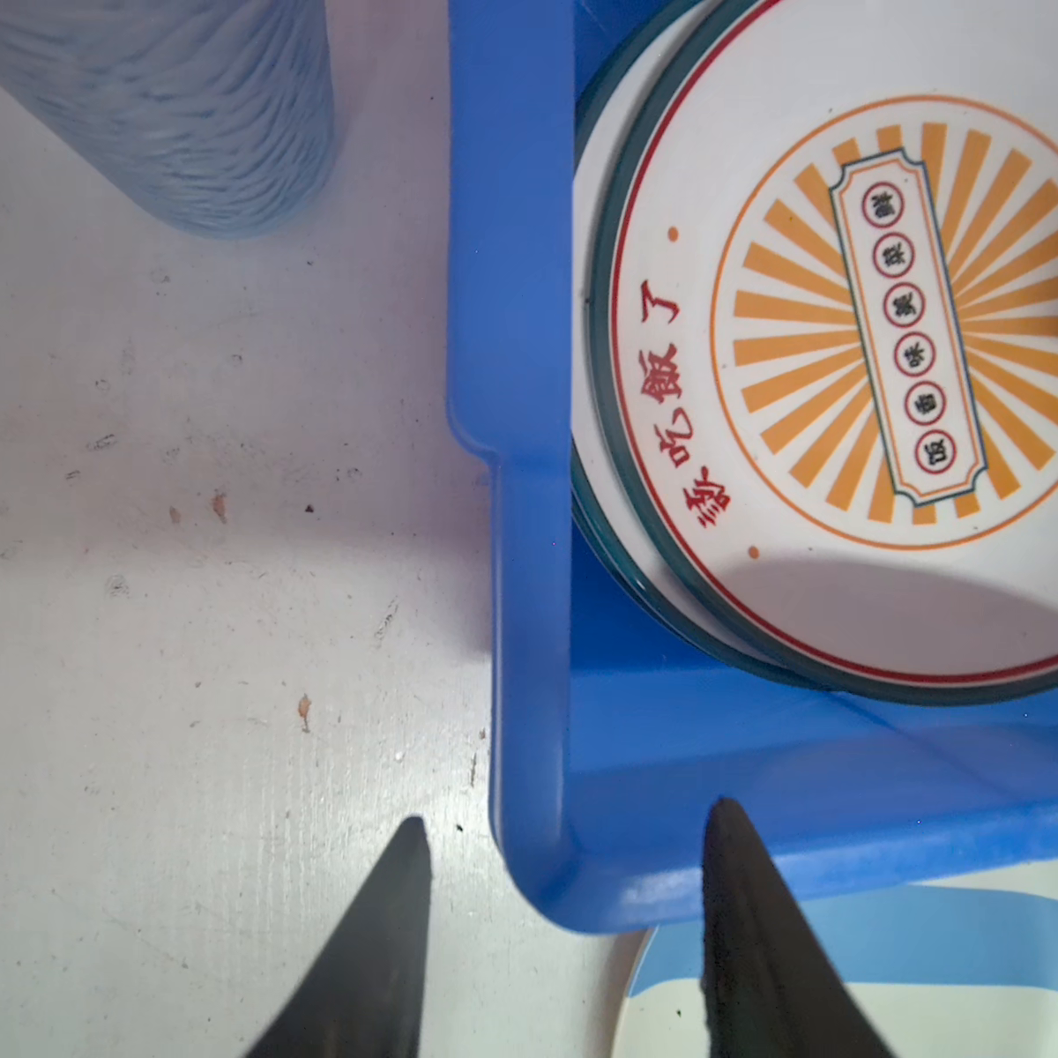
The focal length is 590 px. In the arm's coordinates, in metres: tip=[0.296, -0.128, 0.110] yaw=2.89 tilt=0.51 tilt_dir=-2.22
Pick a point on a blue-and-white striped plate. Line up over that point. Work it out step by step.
Blue-and-white striped plate: pixel (964, 960)
Going straight down, the gripper lands at: (518, 846)
Gap right in the image ≈ 0.192 m
Gap up in the image ≈ -0.108 m
Image right, in the arm's axes = (cos(yaw), sin(yaw)) = (cos(2.89), sin(2.89)) = (-0.969, 0.249)
Image up, in the arm's axes = (-sin(yaw), cos(yaw)) = (-0.249, -0.969)
Move = gap right · image right + gap up · image up = 0.192 · (-0.969, 0.249) + (-0.108) · (-0.249, -0.969) = (-0.159, 0.152) m
New position = tip + move = (0.296, -0.128) + (-0.159, 0.152) = (0.137, 0.024) m
Length of the move = √((-0.159)² + 0.152²) = 0.220 m
Lined up before moving (within 0.02 m)? 0.220 ≥ 0.02, so no
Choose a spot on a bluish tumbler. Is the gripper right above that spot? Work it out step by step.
Bluish tumbler: pixel (183, 90)
Going straight down, the gripper lands at: (518, 846)
Gap right in the image ≈ -0.057 m
Gap up in the image ≈ 0.125 m
Image right, in the arm's axes = (cos(yaw), sin(yaw)) = (cos(2.89), sin(2.89)) = (-0.969, 0.249)
Image up, in the arm's axes = (-sin(yaw), cos(yaw)) = (-0.249, -0.969)
Move = gap right · image right + gap up · image up = -0.057 · (-0.969, 0.249) + 0.125 · (-0.249, -0.969) = (0.024, -0.135) m
New position = tip + move = (0.296, -0.128) + (0.024, -0.135) = (0.320, -0.263) m
Length of the move = √(0.024² + (-0.135)²) = 0.137 m
Lined up (within 0.02 m)? 0.137 ≥ 0.02, so no
